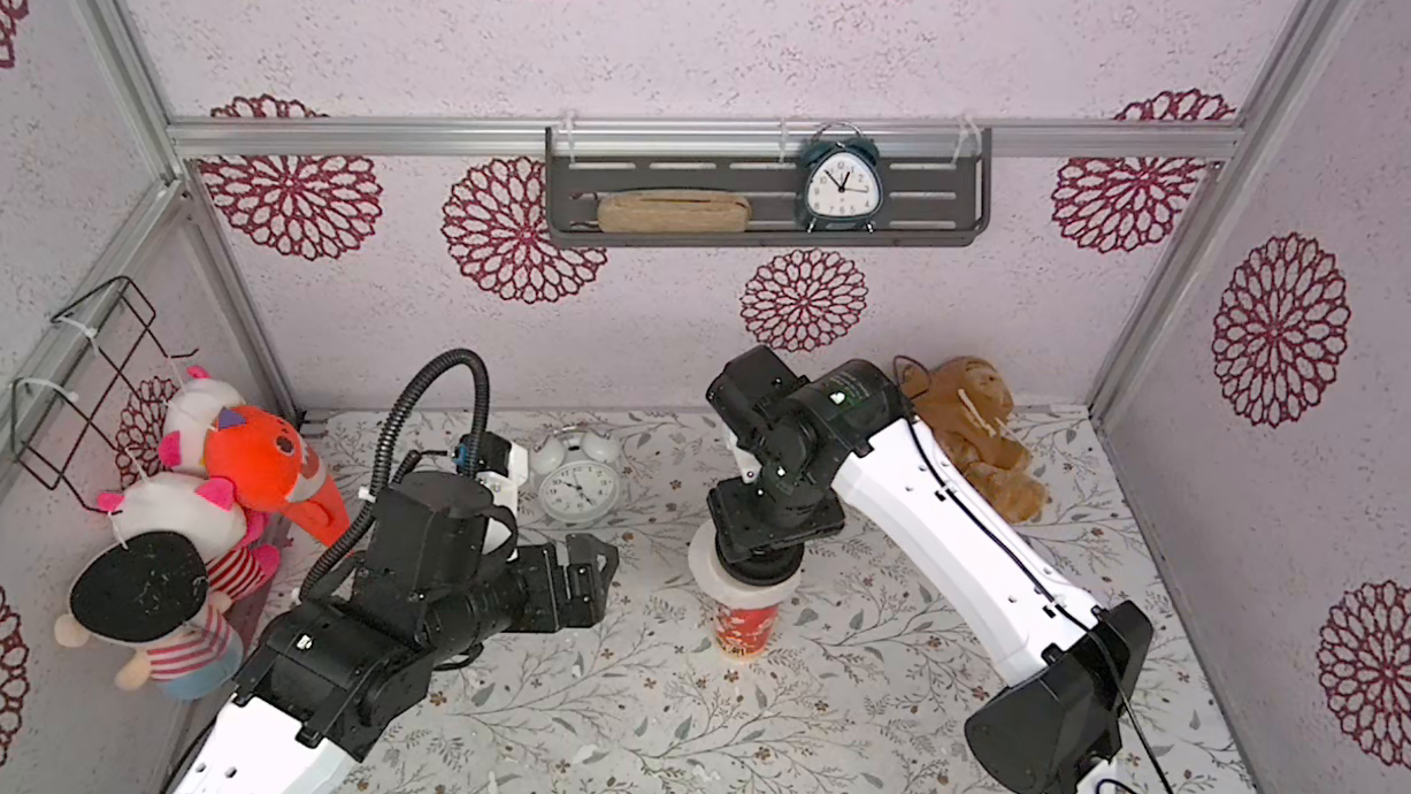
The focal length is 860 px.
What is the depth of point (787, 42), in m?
0.89
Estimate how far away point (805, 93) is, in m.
0.93
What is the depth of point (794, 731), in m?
0.94
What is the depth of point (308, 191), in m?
1.01
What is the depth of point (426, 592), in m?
0.50
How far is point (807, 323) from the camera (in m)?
1.18
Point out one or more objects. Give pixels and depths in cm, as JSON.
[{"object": "tan pouch on shelf", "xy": [622, 213], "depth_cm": 90.1}, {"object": "teal alarm clock on shelf", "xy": [842, 184], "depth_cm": 91.4}, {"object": "white alarm clock", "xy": [580, 470], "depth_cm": 105.1}]
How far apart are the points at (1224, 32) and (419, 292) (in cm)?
95.3
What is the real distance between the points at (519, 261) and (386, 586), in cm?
68.7
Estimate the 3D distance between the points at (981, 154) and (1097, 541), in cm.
50.9
